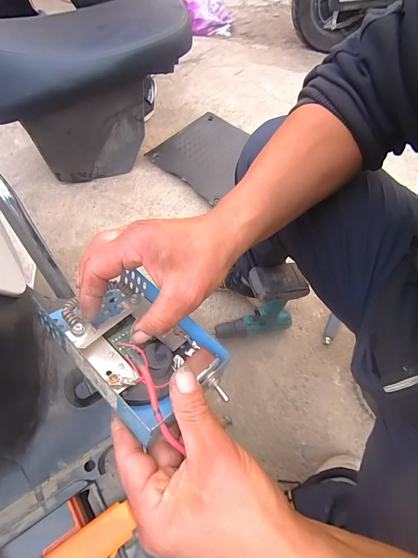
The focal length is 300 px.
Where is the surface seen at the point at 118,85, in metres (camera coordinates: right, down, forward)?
(-0.222, -0.474, 0.736)

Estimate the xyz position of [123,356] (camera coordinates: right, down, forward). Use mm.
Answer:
(-73, 66, 257)

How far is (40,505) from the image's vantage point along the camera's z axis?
0.299 metres

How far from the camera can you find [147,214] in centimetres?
91.5

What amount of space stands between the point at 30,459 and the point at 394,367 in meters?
0.393

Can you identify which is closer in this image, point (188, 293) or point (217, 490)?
point (217, 490)

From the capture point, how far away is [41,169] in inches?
39.23

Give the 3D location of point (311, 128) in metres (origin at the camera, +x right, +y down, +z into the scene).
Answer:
(0.095, -0.139, 0.279)

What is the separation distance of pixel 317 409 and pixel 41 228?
35.34 inches

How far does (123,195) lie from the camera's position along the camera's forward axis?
92.6 cm

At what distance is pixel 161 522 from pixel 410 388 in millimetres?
271

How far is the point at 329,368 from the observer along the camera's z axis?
2.254 feet

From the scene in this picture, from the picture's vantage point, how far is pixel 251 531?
17.1 centimetres

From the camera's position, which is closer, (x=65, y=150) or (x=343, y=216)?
(x=343, y=216)

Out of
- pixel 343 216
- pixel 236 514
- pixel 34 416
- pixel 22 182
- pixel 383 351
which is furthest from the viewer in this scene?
pixel 22 182

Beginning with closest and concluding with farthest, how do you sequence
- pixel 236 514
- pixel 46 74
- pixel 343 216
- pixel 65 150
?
pixel 236 514
pixel 343 216
pixel 46 74
pixel 65 150

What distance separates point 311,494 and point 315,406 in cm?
20.0

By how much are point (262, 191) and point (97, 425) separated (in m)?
0.296

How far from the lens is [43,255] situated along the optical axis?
0.396 m

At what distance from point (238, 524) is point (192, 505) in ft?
0.092

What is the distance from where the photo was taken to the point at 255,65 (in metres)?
1.219

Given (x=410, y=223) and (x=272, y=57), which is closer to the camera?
(x=410, y=223)

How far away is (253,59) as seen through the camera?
1.248 m
